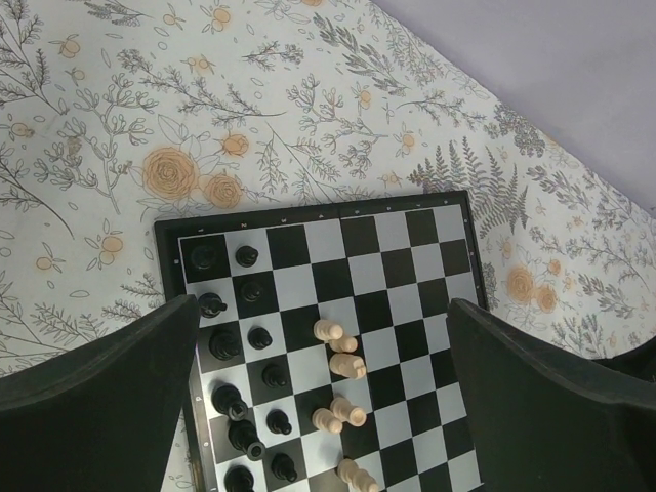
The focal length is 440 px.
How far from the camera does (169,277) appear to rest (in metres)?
0.30

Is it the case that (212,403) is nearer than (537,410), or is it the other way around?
(537,410)

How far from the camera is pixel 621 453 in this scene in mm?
61

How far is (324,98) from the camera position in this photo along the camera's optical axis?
38.7 cm

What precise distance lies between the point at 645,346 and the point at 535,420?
24.2 cm

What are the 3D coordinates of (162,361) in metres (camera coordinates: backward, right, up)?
(-0.116, -0.044, -0.030)

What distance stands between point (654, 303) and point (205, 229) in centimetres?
56.5

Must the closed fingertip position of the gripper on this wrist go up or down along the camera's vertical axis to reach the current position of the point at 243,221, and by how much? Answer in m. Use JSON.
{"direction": "up", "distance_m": 0.038}

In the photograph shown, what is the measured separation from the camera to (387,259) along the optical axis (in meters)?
0.38

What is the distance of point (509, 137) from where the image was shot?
47.8 cm

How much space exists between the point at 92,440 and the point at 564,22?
44.1cm

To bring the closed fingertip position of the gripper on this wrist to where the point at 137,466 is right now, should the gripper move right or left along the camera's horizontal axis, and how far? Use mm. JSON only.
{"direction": "left", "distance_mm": 43}

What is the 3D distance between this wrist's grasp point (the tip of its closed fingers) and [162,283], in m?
0.19

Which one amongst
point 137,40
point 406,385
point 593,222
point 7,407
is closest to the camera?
point 7,407

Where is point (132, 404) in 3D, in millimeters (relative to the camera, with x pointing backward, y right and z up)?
(-99, -44, -36)

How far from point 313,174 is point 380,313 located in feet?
0.42

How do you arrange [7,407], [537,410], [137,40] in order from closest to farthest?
[7,407] < [537,410] < [137,40]

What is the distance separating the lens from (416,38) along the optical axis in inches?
17.28

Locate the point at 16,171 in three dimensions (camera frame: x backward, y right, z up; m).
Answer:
(-0.286, -0.202, 0.048)

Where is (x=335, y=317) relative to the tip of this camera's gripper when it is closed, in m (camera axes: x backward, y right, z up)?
(-0.200, 0.007, -0.036)

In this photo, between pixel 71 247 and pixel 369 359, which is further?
pixel 369 359

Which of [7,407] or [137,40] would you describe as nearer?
[7,407]

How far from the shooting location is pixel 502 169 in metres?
0.47

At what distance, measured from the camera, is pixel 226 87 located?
351 millimetres

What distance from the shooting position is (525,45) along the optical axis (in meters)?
0.41

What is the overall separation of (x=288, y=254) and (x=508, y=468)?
255 mm

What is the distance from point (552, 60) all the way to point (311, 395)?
1.227 ft
